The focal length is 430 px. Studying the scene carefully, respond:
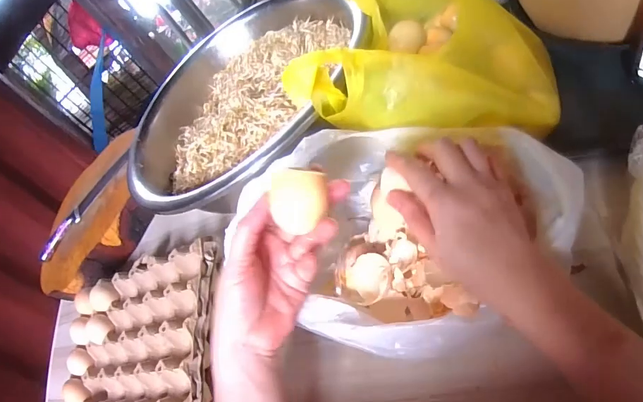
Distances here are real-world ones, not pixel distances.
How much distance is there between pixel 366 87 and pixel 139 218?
499mm

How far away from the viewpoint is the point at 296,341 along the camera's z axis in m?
0.444

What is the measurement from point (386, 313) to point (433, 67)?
22.7cm

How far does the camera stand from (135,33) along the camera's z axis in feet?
7.401

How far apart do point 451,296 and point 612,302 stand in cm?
16.1

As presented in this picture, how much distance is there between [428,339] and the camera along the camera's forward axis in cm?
32.9

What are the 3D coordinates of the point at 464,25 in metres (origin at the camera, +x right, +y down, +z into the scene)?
(0.123, -0.171, 0.372)

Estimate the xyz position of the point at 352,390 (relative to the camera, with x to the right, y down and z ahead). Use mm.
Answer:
(25, 180, 386)

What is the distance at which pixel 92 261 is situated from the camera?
708mm

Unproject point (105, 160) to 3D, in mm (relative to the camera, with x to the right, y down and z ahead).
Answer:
(-442, -99, 802)

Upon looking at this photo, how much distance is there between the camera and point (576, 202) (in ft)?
0.962

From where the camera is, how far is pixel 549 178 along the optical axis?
31.3 cm

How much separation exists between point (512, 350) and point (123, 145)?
77.1cm

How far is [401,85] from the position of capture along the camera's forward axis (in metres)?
0.363

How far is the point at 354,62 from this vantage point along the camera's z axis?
351mm

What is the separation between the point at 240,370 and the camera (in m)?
0.315

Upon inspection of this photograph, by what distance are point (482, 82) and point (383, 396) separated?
1.003ft
